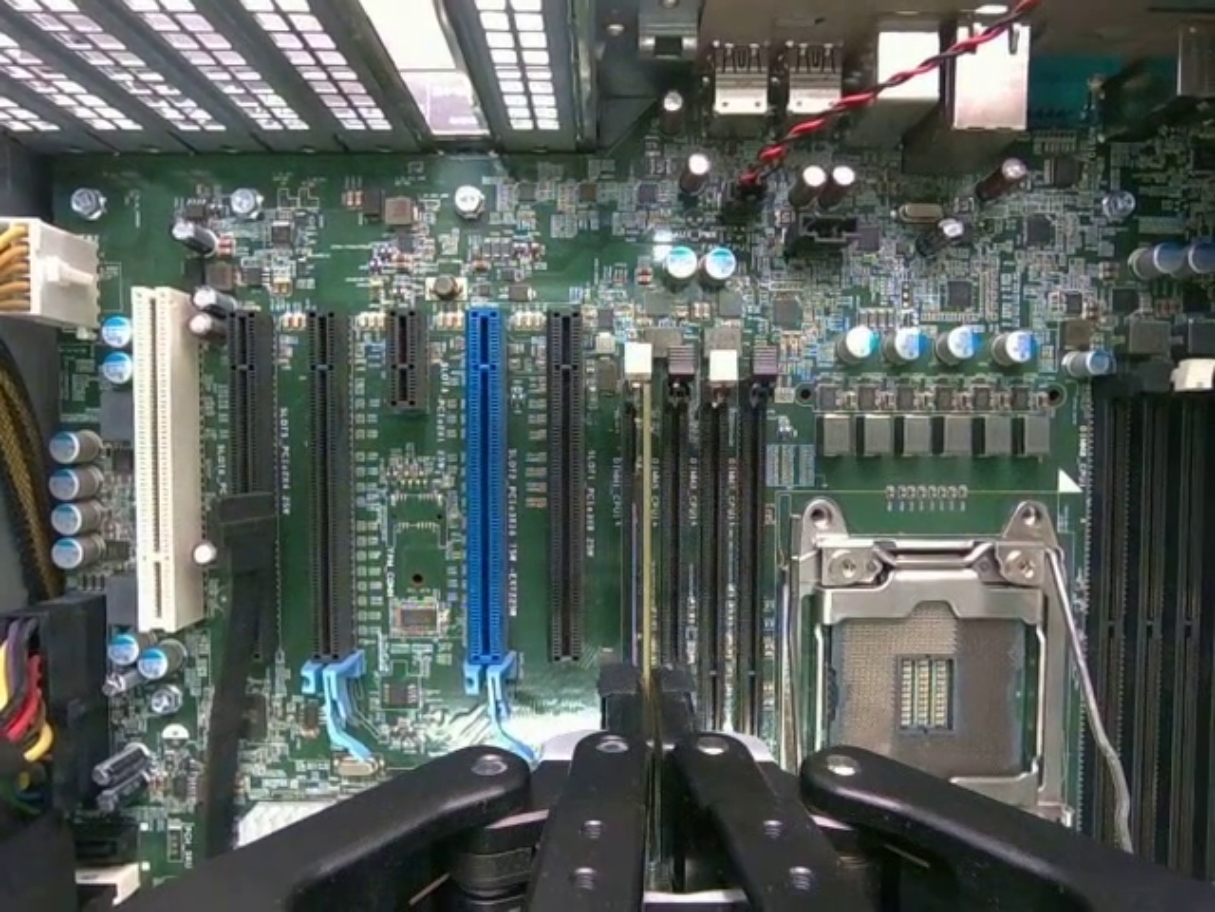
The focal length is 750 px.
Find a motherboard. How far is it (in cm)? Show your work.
Location: (524, 422)
Edges: (103, 520), (1091, 471)
Span in the image = √((1091 − 103)² + (520 − 471)²) = 989 px
Physical span ≈ 26.3 cm
Depth = focal length × physical span ÷ span in the image = 750 × 26.3 ÷ 989 = 19.9 cm
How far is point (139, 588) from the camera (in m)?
0.184
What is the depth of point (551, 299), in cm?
19.6
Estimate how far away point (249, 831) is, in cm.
19.3
